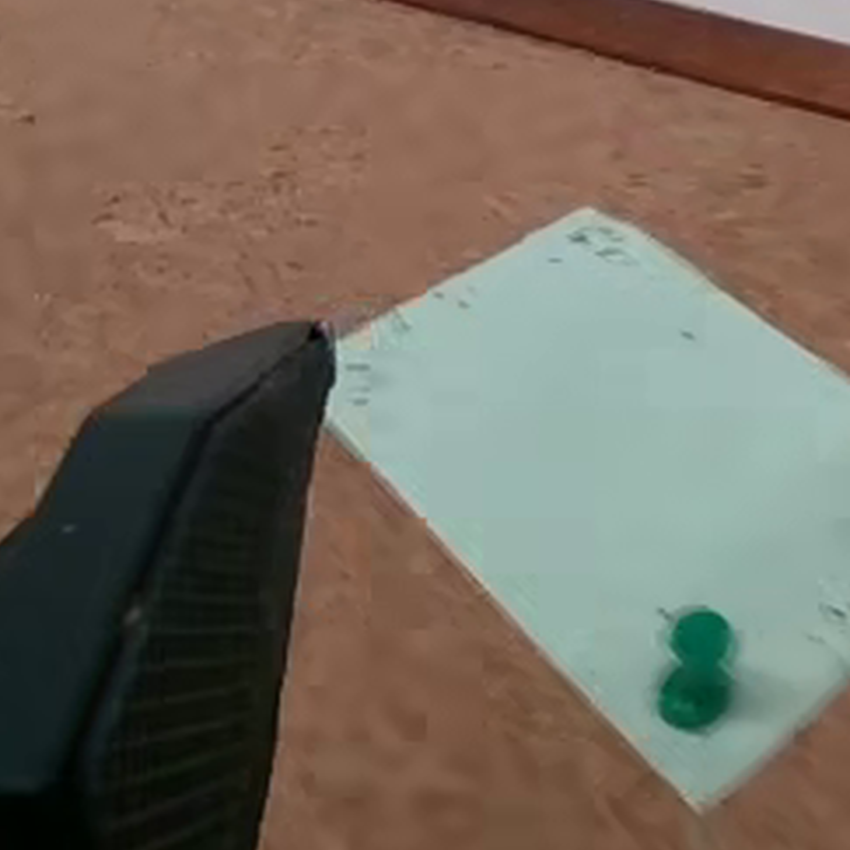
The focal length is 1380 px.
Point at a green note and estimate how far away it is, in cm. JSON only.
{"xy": [631, 428], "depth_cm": 17.2}
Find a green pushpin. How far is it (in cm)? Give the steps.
Pixel: (697, 669)
Opposite edges: (688, 731), (711, 610)
Size in the image = sqrt((711 - 688)**2 + (731 - 610)**2) = 123 px
Physical size ~ 1.3 cm
Distance from the camera = focal length * physical size / size in the image = 1380 * 1.3 / 123 = 14.6 cm
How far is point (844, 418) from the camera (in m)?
0.173
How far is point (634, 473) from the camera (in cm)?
16.6
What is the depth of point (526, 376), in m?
0.179
